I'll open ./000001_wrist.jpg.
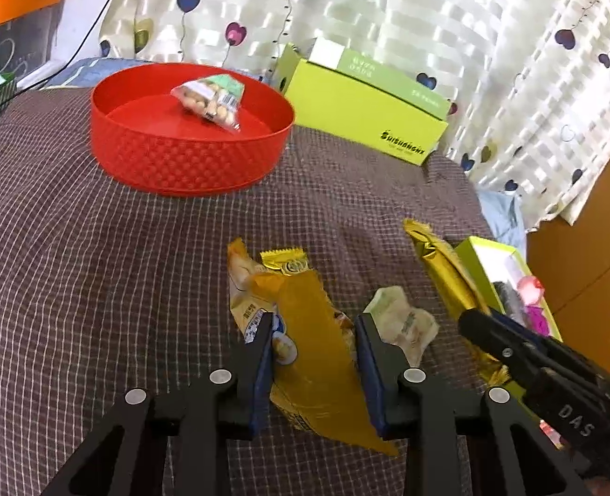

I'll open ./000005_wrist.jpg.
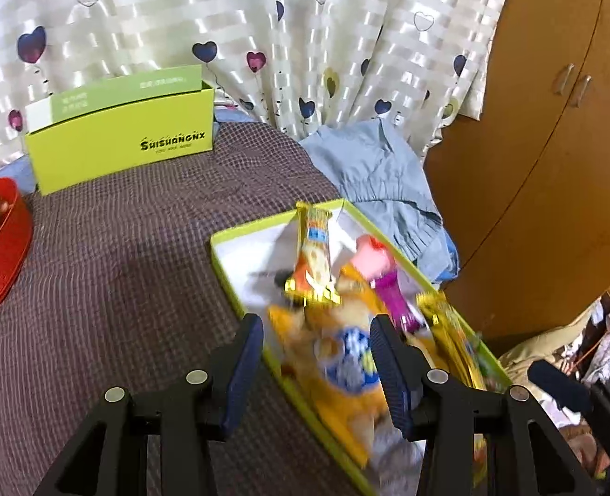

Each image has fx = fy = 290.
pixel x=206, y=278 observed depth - 0.242 m
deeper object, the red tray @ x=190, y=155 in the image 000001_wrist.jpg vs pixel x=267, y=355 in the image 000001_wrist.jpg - the red tray @ x=190, y=155 in the image 000001_wrist.jpg
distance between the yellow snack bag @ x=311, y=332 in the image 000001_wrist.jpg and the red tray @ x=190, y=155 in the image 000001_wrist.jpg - 0.154 m
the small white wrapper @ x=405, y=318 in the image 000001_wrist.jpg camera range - 0.204 m
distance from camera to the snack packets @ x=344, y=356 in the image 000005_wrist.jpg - 0.140 m
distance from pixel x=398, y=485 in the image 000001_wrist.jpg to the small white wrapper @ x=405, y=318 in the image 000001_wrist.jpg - 0.127 m
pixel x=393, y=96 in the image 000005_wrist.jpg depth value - 0.636 m
